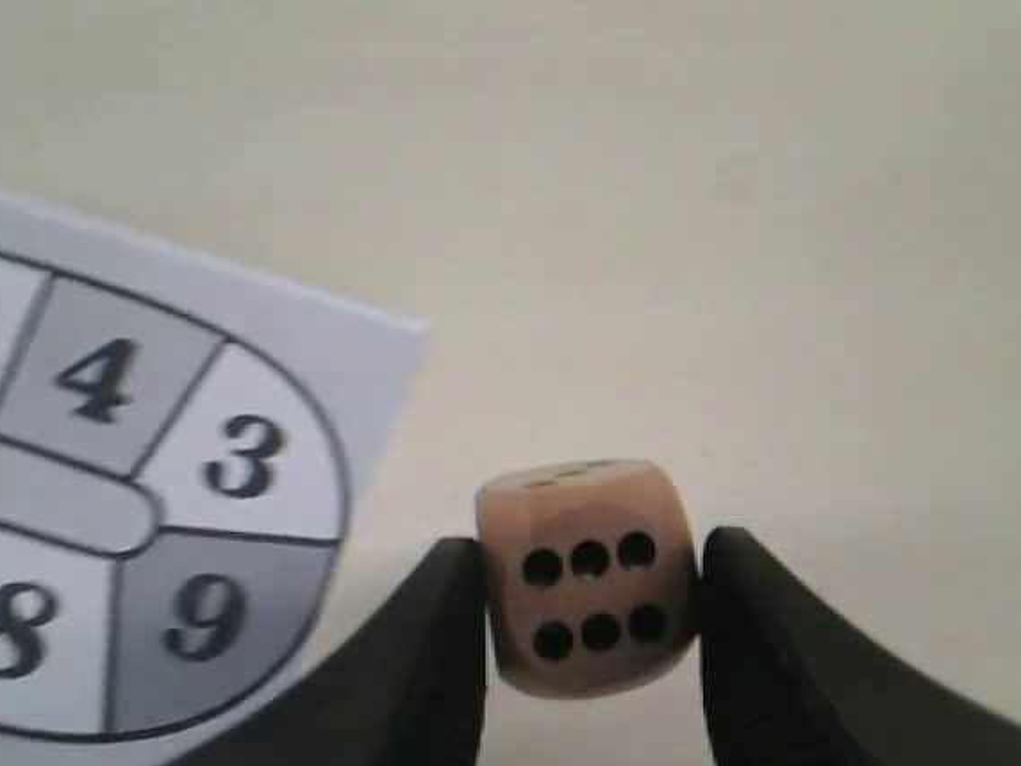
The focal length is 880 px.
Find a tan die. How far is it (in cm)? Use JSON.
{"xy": [588, 545], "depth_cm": 11.5}
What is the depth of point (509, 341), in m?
0.262
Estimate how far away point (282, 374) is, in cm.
25.0
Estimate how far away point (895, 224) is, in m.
0.291
